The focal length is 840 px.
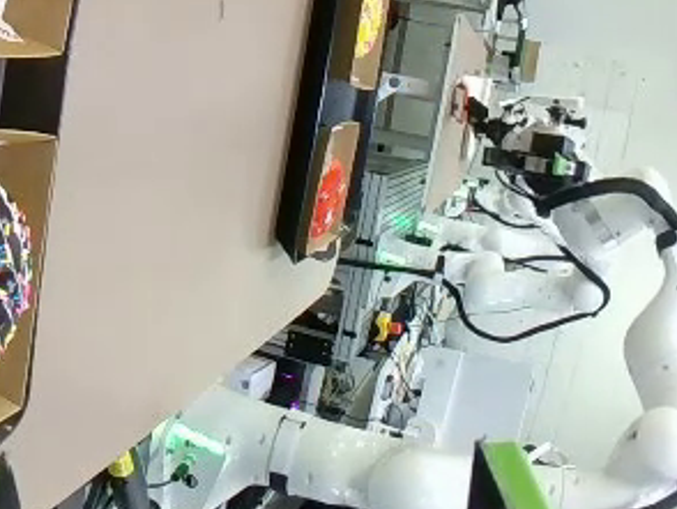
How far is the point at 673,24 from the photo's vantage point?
4.204m

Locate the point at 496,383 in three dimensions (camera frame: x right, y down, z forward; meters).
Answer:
(0.566, 0.461, 2.925)

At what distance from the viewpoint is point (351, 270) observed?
2605 millimetres

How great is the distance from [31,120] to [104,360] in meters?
0.223

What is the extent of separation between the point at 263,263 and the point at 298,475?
1.218 feet

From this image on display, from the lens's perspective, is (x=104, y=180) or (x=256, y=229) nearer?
(x=104, y=180)

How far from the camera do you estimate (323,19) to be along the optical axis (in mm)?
832

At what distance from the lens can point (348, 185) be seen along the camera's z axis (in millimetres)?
1011

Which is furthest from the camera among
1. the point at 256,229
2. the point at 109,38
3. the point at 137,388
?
the point at 256,229

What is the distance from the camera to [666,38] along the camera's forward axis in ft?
13.888

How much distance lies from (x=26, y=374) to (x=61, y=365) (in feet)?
0.346

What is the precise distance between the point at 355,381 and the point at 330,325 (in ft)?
0.876

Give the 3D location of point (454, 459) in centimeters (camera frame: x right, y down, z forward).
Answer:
(15.6, 27.2, 108.0)

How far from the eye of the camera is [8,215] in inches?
13.53

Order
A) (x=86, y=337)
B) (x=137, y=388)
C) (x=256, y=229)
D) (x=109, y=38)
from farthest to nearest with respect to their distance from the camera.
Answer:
(x=256, y=229) → (x=137, y=388) → (x=86, y=337) → (x=109, y=38)

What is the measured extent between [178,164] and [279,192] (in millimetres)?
269

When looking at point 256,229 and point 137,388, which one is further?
point 256,229

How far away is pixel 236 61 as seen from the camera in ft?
2.179

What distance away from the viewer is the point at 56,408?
505 mm

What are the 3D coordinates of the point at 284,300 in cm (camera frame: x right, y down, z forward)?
(-6.3, 5.4, 97.3)

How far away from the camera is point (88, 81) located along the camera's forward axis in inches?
18.01

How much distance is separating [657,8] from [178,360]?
13.860 ft
